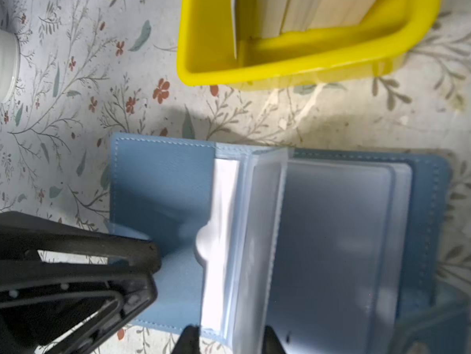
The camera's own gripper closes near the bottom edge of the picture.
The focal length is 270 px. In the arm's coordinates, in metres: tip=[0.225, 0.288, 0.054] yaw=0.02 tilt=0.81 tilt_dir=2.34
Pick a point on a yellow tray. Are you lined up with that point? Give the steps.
Yellow tray: at (374, 53)
Going straight down, the gripper lands at: (274, 314)
Offset right in the image ≈ 0.049 m
Offset up in the image ≈ 0.085 m
Image right, in the arm's axes = (cos(yaw), sin(yaw)) = (cos(0.02), sin(0.02)) = (1.000, 0.020)
Image up, in the arm's axes = (-sin(yaw), cos(yaw)) = (-0.020, 1.000)
Move = offset right * image right + offset up * image up = 0.049 * (1.000, 0.020) + 0.085 * (-0.020, 1.000) = (0.047, 0.086) m
Target = tip + move = (0.225, 0.288) + (0.047, 0.086) = (0.272, 0.374) m
Length of the move = sqrt(0.047^2 + 0.086^2) = 0.098 m
Lined up (within 0.02 m)? 0.098 >= 0.02, so no
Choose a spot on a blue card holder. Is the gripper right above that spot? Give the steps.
Blue card holder: at (161, 170)
Going straight down, the gripper lands at: (274, 314)
Offset right in the image ≈ -0.048 m
Offset up in the image ≈ 0.063 m
Image right, in the arm's axes = (cos(yaw), sin(yaw)) = (cos(0.02), sin(0.02)) = (1.000, 0.020)
Image up, in the arm's axes = (-sin(yaw), cos(yaw)) = (-0.020, 1.000)
Move = offset right * image right + offset up * image up = -0.048 * (1.000, 0.020) + 0.063 * (-0.020, 1.000) = (-0.049, 0.062) m
Target = tip + move = (0.225, 0.288) + (-0.049, 0.062) = (0.176, 0.350) m
Length of the move = sqrt((-0.049)^2 + 0.062^2) = 0.079 m
Lined up (within 0.02 m)? 0.079 >= 0.02, so no
